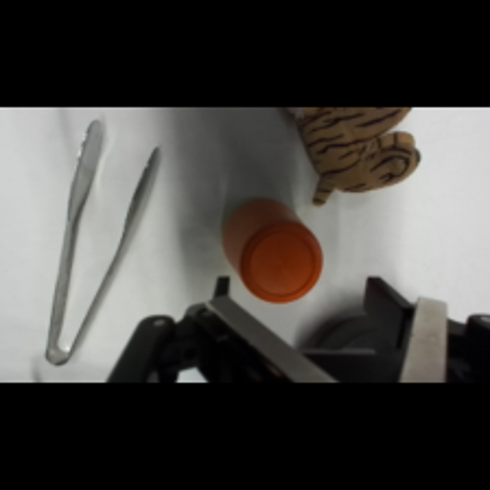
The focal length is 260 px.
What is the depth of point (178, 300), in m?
0.280
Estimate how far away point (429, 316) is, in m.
0.099
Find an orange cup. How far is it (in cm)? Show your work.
Pixel: (272, 252)
Opposite edges: (242, 277), (301, 226)
Size in the image = √((301 − 242)² + (277 − 226)²) = 78 px
True size ≈ 5.5 cm
Depth = focal length × true size / size in the image = 260 × 5.5 / 78 = 18.3 cm
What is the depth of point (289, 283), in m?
0.190
